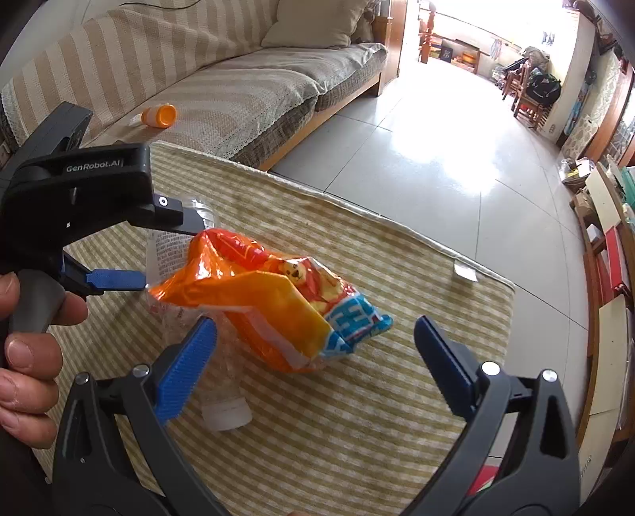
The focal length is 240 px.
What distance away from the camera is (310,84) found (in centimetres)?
62.8

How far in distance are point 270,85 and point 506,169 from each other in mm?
1313

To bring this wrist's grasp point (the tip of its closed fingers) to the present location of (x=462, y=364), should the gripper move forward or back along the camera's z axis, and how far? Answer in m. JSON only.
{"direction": "back", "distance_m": 0.062}

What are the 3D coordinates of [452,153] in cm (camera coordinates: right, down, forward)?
(71.4, -50.1, 106.3)

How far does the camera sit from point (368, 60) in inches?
36.37

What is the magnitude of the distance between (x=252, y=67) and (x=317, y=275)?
3.177ft

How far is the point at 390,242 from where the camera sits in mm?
212

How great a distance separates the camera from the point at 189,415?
131 mm

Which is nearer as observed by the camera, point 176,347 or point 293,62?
point 176,347

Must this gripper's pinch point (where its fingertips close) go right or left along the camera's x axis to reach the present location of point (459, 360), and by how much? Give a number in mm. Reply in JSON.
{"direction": "right", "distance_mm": 50}

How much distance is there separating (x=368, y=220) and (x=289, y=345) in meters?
0.142

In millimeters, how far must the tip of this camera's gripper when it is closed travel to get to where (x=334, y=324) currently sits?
12

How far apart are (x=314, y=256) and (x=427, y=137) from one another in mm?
1260

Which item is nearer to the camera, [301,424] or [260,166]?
[301,424]

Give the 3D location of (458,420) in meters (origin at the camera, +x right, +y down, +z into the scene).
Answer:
(0.107, 0.129, 0.125)

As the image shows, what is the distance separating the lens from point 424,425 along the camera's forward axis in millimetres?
128

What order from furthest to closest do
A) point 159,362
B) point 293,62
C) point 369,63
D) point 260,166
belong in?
point 369,63 > point 293,62 > point 260,166 > point 159,362

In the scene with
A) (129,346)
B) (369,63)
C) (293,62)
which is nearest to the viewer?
(129,346)

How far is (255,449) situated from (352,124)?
1330mm

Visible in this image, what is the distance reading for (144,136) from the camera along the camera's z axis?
17.65 inches

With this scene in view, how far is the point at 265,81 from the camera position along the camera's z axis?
58.6 cm

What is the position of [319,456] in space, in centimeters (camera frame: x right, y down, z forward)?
(0.2, 14.0, 12.0)

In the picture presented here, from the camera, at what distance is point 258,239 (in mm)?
215

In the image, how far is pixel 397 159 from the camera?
1001 mm

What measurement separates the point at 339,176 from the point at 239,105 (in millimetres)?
512

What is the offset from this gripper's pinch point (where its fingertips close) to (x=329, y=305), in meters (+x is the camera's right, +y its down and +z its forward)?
(0.006, -0.005, 0.005)

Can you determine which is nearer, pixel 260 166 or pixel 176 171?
pixel 176 171
